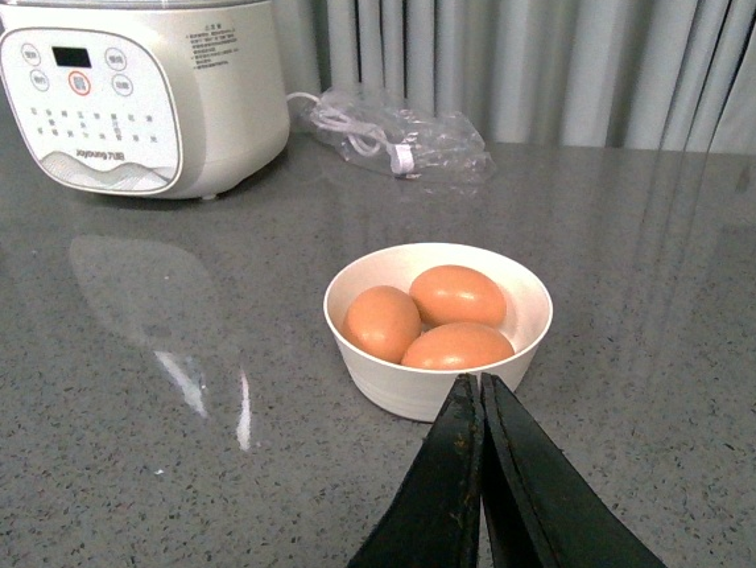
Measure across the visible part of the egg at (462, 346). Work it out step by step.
True size ≈ 4.9 cm
Endpoints: (410, 346), (511, 346)
Size in pixels = 511 - 410 = 101 px
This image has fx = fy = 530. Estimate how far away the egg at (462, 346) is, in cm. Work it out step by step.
Depth = focal length · true size / size in pixels = 530 · 4.9 / 101 = 25.7 cm
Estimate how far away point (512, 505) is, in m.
0.067
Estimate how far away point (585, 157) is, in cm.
63.6
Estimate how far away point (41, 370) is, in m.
0.290
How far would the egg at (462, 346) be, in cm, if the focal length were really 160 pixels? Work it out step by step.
Depth = focal length · true size / size in pixels = 160 · 4.9 / 101 = 7.8 cm
